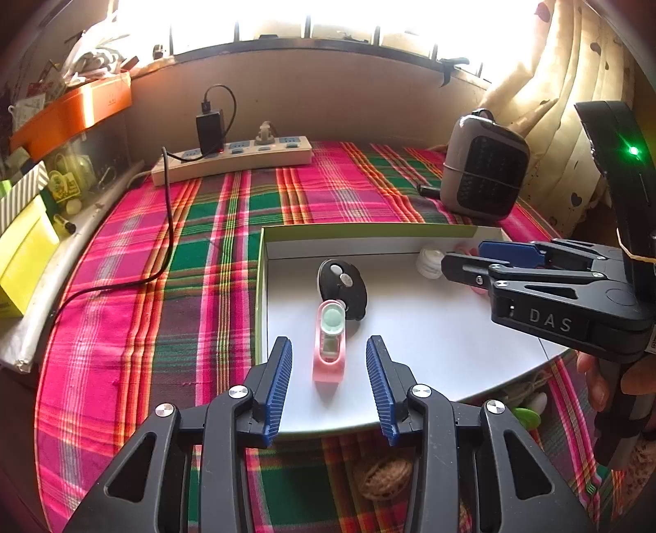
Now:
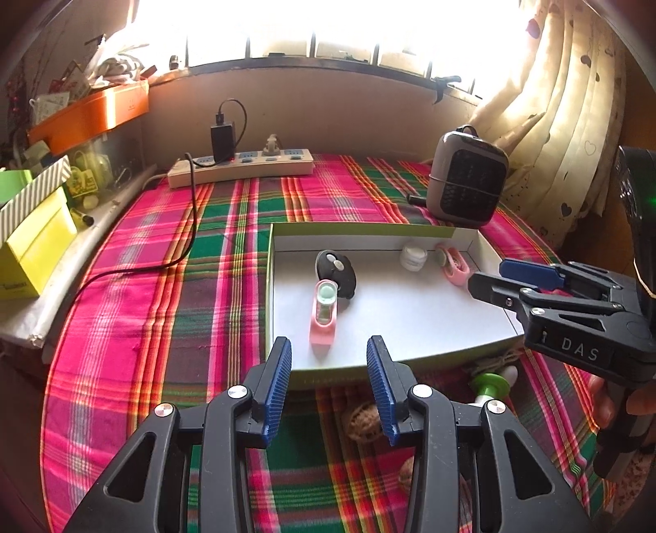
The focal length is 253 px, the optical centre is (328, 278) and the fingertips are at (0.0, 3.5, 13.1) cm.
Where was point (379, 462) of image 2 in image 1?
[395, 512]
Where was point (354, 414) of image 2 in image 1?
[369, 474]
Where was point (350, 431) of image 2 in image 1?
[364, 491]
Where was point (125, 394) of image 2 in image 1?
[109, 436]
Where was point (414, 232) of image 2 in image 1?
[431, 232]
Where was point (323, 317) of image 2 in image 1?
[329, 350]
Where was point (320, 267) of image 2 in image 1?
[323, 281]
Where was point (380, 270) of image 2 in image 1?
[395, 281]
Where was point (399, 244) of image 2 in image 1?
[414, 246]
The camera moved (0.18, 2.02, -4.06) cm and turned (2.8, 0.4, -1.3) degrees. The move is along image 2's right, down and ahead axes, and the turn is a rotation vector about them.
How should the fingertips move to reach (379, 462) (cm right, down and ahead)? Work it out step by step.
Same point in image 1: (395, 512)
Lens distortion: too large to triangulate
Estimated depth ≈ 12.6 cm
Right of the camera ≈ 3.2 cm
Down from the camera ≈ 11.6 cm
Offset = (right, down, depth) − fingertips = (3.2, 11.6, 12.6) − (0.0, 3.5, 13.1) = (3.2, 8.1, -0.5) cm
Would the fingertips close on that exact spot? no
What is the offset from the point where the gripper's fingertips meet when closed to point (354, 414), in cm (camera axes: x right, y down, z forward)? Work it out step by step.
Same point in image 1: (369, 474)
Lens distortion: too large to triangulate
Estimated depth ≈ 12.8 cm
Right of the camera ≈ 1.5 cm
Down from the camera ≈ 7.7 cm
Offset = (right, down, depth) − fingertips = (1.5, 7.7, 12.8) − (0.0, 3.5, 13.1) = (1.5, 4.2, -0.3) cm
Would the fingertips close on that exact spot? no
